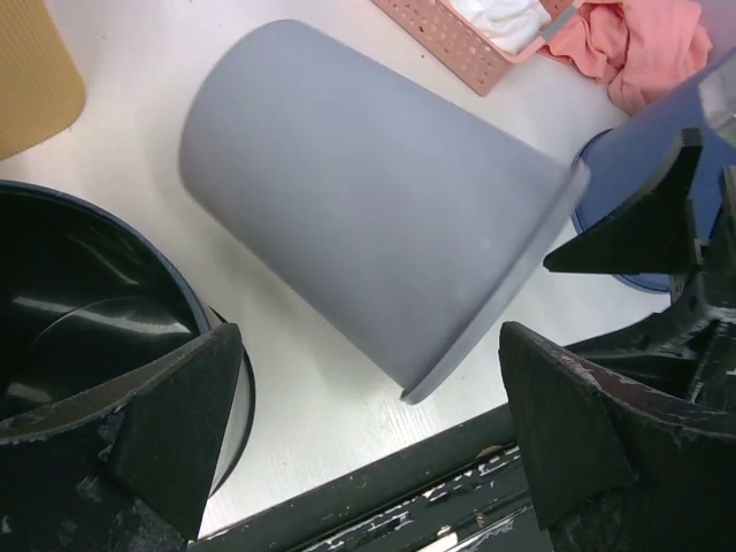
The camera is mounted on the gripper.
From this vantage point, how far off is the spot at [54, 170]?
[1] 102 centimetres [2] 47 centimetres [3] 21 centimetres [4] 10 centimetres
2
Give me the depth of the spot at [207, 438].
[1] 12 centimetres [2] 23 centimetres
1
How far do you reckon the spot at [464, 400] is from the spot at [54, 170]?
[1] 50 centimetres [2] 332 centimetres [3] 94 centimetres [4] 177 centimetres
1
Quick one: depth of the spot at [464, 400]?
[1] 29 centimetres [2] 84 centimetres [3] 50 centimetres
3
what is distance of the spot at [551, 291] to the camera
[1] 34 centimetres [2] 21 centimetres [3] 91 centimetres [4] 56 centimetres
4
How far off is the spot at [427, 513] from whoever took this picture?
[1] 89 centimetres [2] 24 centimetres [3] 46 centimetres
3
Find the distance between the spot at [427, 513] and the spot at [207, 438].
[1] 89 centimetres [2] 41 centimetres
2
